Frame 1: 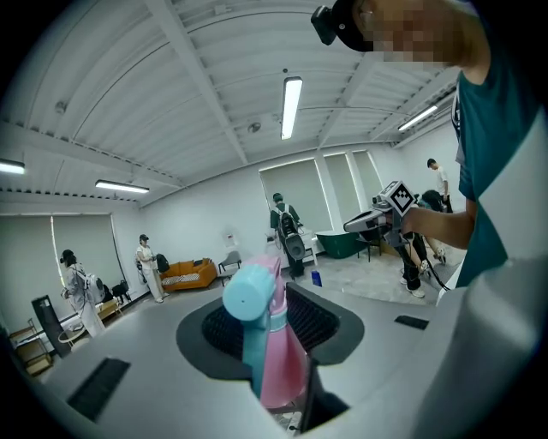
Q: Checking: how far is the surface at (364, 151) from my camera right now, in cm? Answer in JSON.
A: {"value_cm": 352}
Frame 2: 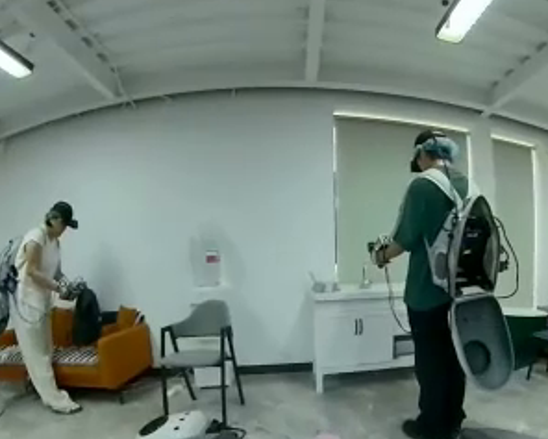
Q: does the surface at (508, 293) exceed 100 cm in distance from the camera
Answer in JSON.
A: {"value": true}
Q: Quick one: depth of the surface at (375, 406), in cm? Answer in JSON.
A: {"value_cm": 166}
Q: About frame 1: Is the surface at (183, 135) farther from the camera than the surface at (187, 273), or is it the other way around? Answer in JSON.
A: {"value": "surface at (187, 273)"}
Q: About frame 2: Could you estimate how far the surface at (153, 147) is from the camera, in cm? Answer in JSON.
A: {"value_cm": 316}
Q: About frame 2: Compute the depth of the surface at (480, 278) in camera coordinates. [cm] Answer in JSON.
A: {"value_cm": 110}
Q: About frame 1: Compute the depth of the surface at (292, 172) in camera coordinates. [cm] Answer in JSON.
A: {"value_cm": 354}
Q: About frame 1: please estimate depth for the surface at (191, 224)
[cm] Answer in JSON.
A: {"value_cm": 347}
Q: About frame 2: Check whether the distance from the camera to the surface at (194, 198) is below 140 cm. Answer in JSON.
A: {"value": false}
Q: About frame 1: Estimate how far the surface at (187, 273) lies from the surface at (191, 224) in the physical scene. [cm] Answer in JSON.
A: {"value_cm": 147}
